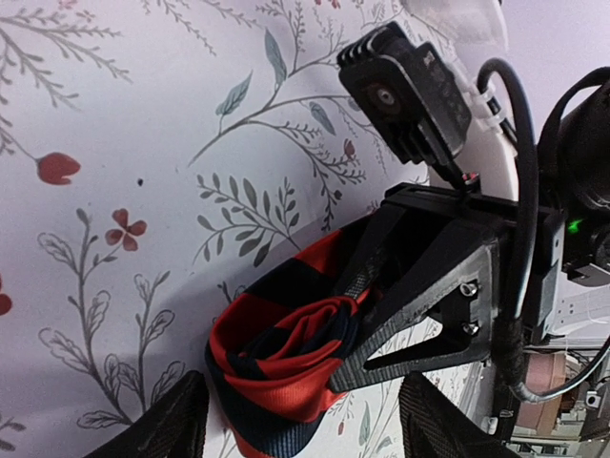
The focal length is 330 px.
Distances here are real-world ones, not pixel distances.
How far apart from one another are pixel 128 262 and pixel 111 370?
32mm

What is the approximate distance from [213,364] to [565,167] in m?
0.183

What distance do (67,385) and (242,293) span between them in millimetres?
65

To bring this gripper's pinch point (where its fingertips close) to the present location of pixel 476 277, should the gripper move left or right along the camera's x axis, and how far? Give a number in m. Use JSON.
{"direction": "right", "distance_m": 0.063}

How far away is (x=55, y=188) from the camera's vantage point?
68mm

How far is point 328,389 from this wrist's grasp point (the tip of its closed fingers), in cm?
1.5

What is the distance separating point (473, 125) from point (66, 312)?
0.501 feet

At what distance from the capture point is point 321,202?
154 mm

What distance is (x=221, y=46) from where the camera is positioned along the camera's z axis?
0.112 meters

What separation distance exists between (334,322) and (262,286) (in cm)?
2.8

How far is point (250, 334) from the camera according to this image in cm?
10.7

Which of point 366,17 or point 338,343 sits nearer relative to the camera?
point 338,343

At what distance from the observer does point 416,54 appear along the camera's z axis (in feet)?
0.300

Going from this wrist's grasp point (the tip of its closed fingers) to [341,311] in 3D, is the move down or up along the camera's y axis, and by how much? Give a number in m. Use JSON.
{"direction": "up", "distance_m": 0.021}

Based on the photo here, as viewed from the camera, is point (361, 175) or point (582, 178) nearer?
point (582, 178)

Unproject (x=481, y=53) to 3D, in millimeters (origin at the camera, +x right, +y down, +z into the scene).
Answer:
(372, -353, 541)

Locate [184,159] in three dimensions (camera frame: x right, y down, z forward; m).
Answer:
(-0.038, -0.021, 0.099)

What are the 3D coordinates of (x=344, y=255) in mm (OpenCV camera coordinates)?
(19, 14, 148)

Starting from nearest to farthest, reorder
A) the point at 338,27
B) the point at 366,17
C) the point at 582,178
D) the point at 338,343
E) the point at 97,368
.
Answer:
1. the point at 97,368
2. the point at 338,343
3. the point at 582,178
4. the point at 338,27
5. the point at 366,17

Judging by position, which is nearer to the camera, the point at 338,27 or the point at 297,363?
the point at 297,363

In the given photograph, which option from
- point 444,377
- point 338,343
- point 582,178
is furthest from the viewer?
point 444,377

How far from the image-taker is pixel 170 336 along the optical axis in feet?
0.297

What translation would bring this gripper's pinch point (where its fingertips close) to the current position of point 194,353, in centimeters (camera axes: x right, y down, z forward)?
(-3.5, -1.0, 0.3)

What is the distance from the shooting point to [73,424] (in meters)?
0.062

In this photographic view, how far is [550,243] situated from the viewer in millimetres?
98

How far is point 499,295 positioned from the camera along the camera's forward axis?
114 mm

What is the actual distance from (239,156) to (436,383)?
297 mm
